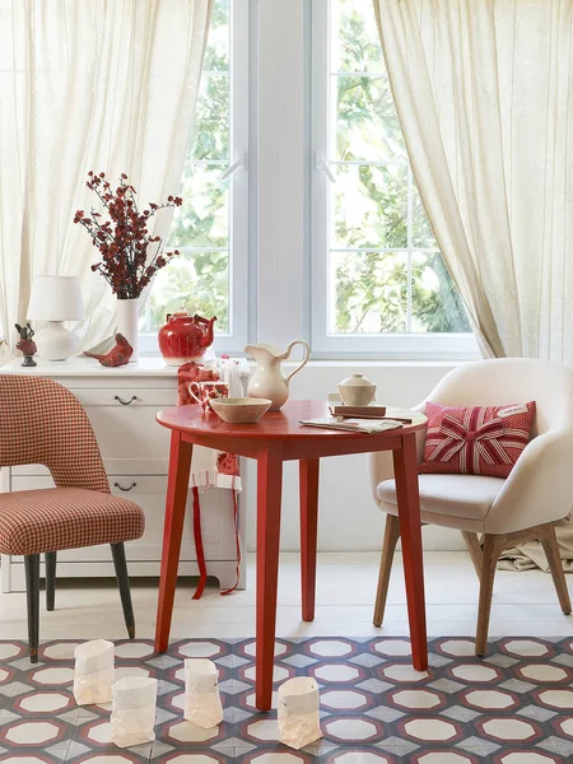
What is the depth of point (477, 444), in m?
3.271
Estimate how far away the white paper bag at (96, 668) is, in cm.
253.7
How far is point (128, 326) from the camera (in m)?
3.576
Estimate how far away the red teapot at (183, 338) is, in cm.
348.6
